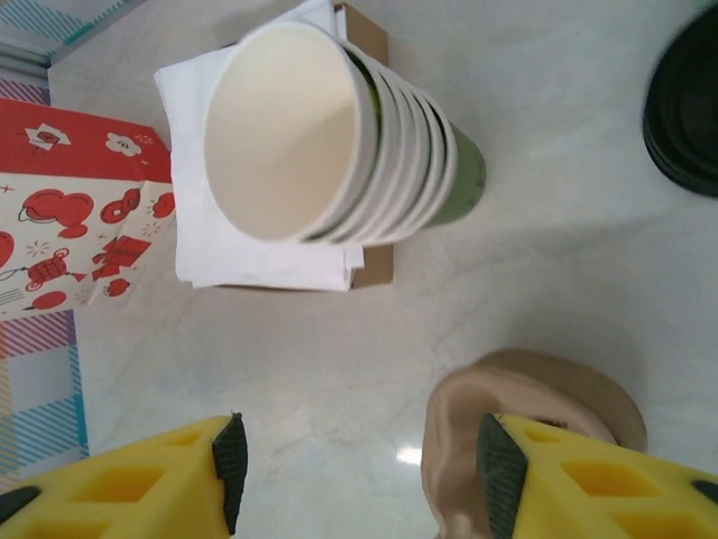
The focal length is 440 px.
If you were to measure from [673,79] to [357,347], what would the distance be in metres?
0.289

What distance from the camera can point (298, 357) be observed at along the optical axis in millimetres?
436

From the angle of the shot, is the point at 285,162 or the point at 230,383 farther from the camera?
the point at 230,383

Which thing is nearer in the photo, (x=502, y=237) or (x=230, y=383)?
(x=502, y=237)

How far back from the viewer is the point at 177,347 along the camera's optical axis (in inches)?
21.58

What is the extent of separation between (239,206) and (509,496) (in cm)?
16.4

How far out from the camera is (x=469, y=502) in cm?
25.9

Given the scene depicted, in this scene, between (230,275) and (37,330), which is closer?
(230,275)

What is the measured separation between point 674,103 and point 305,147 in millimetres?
185

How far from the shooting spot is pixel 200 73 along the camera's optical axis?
39.0 cm

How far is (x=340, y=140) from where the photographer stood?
189mm

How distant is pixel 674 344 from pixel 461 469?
15.0cm

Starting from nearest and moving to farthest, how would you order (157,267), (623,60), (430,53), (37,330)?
(623,60) < (430,53) < (157,267) < (37,330)

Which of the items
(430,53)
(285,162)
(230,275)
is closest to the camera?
(285,162)

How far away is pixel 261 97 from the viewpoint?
204 millimetres

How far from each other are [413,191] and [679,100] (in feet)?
0.469

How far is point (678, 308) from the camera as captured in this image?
0.263 m

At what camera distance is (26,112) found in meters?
0.423

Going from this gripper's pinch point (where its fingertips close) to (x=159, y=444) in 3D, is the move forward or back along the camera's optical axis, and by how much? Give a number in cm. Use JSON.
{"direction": "back", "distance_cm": 1.7}

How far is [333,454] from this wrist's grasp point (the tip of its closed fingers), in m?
0.359

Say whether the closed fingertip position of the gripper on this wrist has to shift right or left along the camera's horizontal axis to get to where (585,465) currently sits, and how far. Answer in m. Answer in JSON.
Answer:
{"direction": "right", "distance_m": 0.035}

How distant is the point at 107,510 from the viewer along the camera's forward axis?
57 millimetres

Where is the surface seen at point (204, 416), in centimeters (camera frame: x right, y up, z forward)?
(-18.0, -17.5, 53.0)

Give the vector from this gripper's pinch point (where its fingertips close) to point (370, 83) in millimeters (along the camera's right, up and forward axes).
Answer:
(5, 108, 78)

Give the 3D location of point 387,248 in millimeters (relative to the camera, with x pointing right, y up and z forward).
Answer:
(27, 18, 358)

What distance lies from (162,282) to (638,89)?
522 millimetres

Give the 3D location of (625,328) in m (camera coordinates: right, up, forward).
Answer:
(0.173, -0.037, 0.279)
